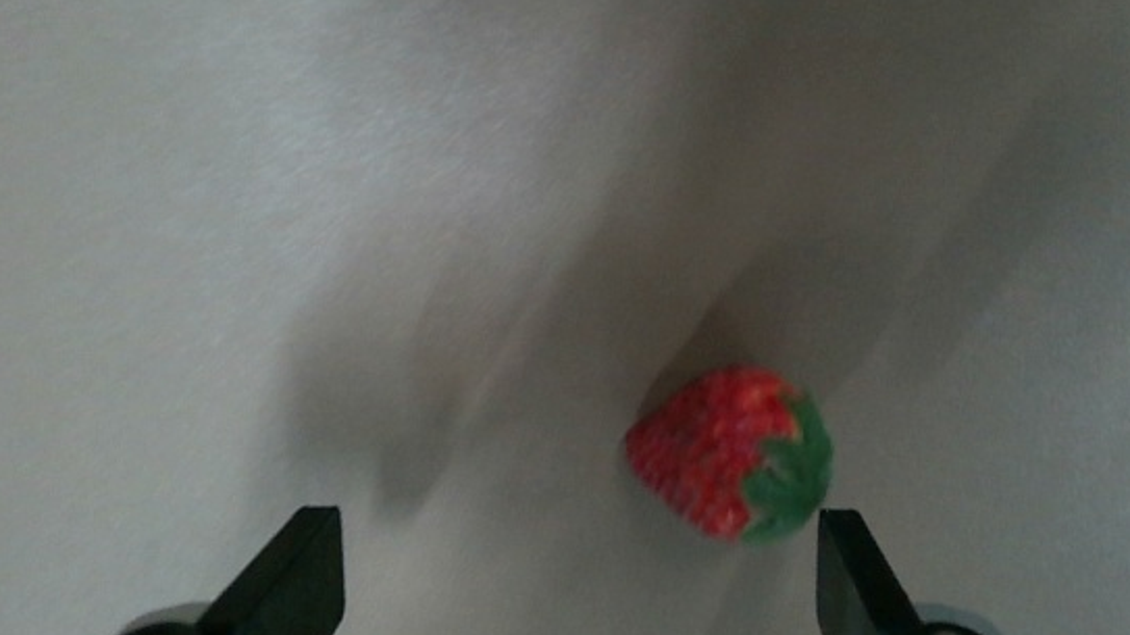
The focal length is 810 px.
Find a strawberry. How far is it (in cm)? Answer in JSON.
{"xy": [735, 450], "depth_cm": 14.8}
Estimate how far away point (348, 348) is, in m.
0.153
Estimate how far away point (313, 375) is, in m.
0.154
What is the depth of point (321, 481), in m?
0.161
